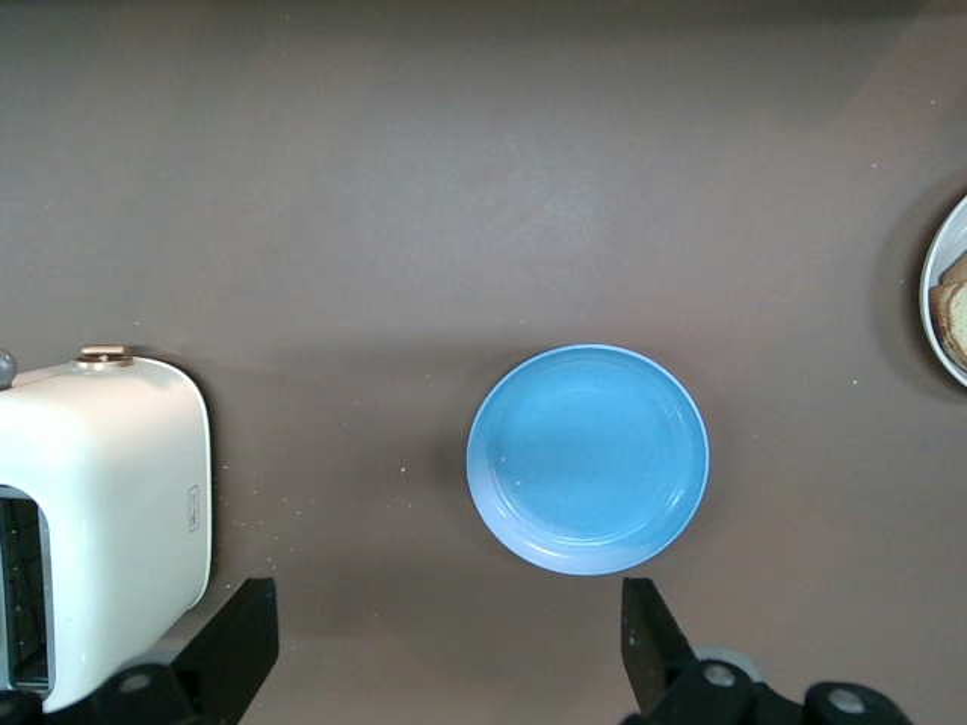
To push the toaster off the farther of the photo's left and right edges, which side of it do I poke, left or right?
Left.
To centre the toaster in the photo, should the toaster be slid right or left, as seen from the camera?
Right.
